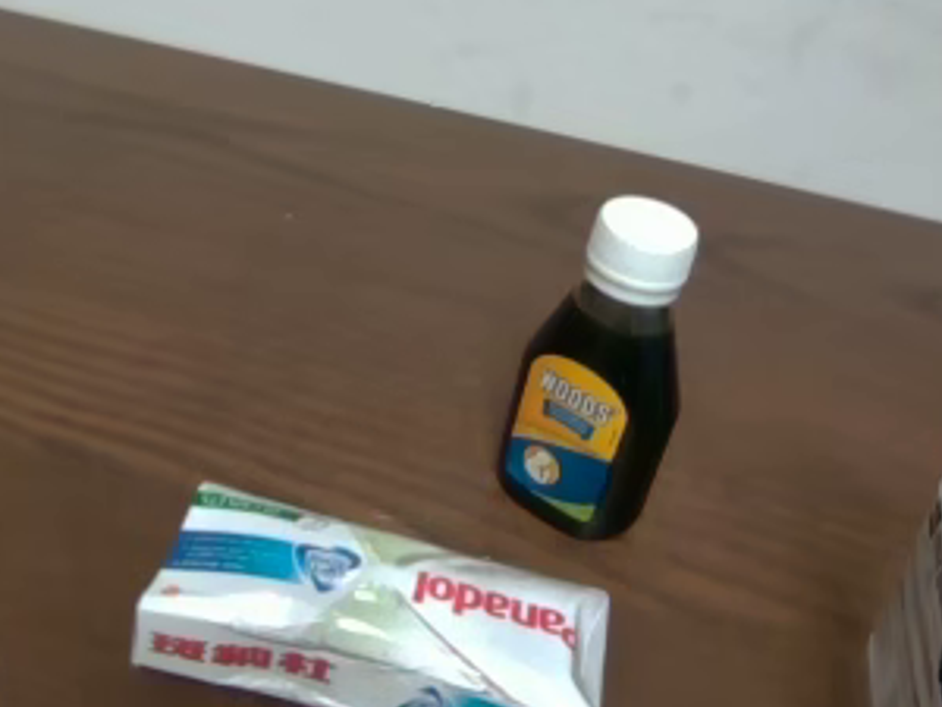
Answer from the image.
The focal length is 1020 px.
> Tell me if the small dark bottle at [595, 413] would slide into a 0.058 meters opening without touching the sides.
Yes.
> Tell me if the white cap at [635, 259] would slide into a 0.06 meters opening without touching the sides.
Yes.
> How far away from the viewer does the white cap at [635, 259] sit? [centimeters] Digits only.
29.0
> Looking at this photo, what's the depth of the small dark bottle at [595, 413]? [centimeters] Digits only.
31.5
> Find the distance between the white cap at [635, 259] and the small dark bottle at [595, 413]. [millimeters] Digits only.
54
